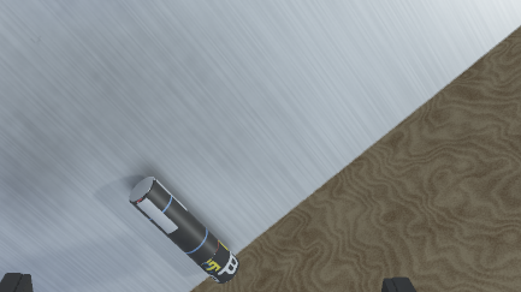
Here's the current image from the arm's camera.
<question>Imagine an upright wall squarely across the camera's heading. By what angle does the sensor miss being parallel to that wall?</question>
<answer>61°</answer>
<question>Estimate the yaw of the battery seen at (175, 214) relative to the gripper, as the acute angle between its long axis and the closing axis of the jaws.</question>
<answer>51°</answer>
